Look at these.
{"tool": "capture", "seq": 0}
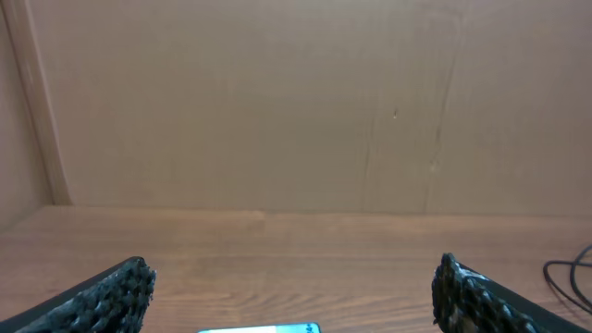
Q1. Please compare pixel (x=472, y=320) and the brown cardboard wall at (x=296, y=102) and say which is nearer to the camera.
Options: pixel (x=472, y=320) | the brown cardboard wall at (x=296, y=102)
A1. pixel (x=472, y=320)

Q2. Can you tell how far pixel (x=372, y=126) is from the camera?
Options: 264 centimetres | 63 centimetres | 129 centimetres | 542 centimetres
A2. 63 centimetres

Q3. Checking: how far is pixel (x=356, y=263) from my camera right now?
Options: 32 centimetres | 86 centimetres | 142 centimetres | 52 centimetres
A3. 52 centimetres

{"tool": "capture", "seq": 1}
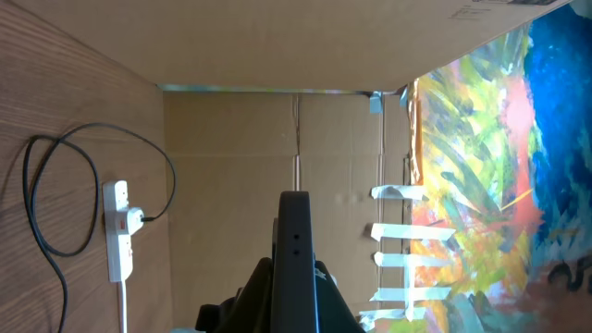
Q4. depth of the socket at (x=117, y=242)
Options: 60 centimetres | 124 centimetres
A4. 60 centimetres

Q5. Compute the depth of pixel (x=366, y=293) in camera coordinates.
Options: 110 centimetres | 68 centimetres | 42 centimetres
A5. 110 centimetres

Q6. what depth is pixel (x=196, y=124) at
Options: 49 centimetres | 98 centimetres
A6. 98 centimetres

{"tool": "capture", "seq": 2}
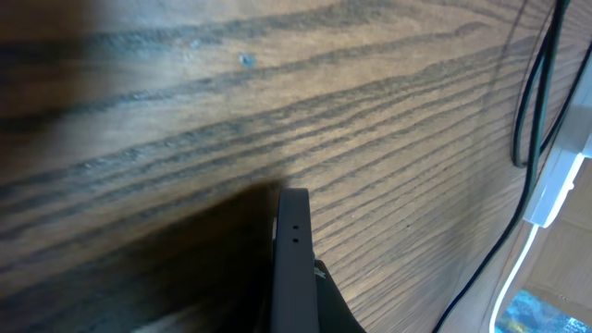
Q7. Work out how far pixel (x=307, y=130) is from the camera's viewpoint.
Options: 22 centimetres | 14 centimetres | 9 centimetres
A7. 9 centimetres

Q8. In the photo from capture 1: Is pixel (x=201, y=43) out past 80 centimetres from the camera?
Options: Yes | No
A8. No

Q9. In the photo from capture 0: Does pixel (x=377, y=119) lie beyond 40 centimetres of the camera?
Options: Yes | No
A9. Yes

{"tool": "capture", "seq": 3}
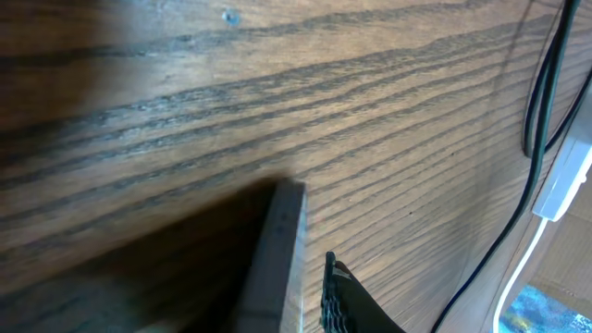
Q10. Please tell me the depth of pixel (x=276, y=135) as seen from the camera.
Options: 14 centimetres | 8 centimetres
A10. 8 centimetres

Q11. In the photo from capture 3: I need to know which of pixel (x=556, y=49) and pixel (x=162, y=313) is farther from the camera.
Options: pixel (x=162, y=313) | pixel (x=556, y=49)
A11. pixel (x=556, y=49)

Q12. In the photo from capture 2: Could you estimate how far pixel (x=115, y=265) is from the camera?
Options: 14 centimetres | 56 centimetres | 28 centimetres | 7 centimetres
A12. 7 centimetres

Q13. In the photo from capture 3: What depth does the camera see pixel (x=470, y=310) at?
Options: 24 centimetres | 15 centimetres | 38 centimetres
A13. 38 centimetres

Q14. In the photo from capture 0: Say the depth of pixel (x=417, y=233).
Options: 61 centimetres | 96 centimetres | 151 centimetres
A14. 61 centimetres

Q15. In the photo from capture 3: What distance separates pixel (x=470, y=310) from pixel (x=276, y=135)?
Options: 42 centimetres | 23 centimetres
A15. 42 centimetres

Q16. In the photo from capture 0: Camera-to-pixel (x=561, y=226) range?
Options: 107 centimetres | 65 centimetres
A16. 65 centimetres

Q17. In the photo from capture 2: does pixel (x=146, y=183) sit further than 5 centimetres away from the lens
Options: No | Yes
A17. Yes

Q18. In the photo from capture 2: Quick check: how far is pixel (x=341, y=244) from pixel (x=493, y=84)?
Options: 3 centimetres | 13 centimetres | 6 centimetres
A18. 13 centimetres

